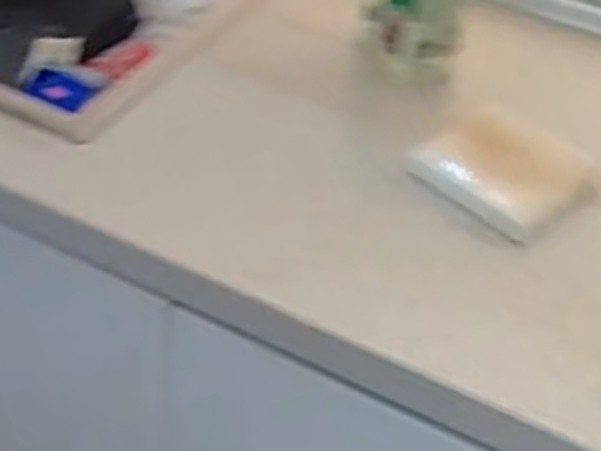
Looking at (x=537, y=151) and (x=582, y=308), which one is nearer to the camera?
(x=582, y=308)

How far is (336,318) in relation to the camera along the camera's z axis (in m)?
0.714

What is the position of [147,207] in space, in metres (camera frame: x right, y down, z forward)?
(-0.123, -0.014, 0.778)

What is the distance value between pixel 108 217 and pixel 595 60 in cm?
50.2

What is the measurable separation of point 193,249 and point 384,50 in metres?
0.303

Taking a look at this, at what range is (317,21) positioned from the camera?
3.185ft

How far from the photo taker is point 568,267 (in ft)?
2.464

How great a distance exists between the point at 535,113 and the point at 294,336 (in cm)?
30.8

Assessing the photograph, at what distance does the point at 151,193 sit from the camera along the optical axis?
0.790 metres

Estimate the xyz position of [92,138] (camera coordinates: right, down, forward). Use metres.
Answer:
(-0.179, -0.074, 0.827)

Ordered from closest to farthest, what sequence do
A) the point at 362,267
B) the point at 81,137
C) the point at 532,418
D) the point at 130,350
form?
the point at 532,418, the point at 362,267, the point at 81,137, the point at 130,350

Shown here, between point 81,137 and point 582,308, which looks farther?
point 81,137

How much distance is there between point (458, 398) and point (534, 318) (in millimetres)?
90

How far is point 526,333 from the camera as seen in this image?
0.703 metres

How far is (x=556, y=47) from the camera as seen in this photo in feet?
3.065

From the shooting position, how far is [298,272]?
74.6 centimetres

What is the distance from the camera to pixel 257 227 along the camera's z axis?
77.4 cm

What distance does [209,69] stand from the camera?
902 millimetres

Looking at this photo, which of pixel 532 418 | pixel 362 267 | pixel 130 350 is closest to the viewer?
pixel 532 418

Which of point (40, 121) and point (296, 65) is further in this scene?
point (296, 65)

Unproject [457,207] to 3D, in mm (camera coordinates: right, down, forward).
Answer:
(127, -15, 795)

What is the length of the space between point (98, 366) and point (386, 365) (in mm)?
354

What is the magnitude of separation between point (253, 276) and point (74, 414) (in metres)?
0.357
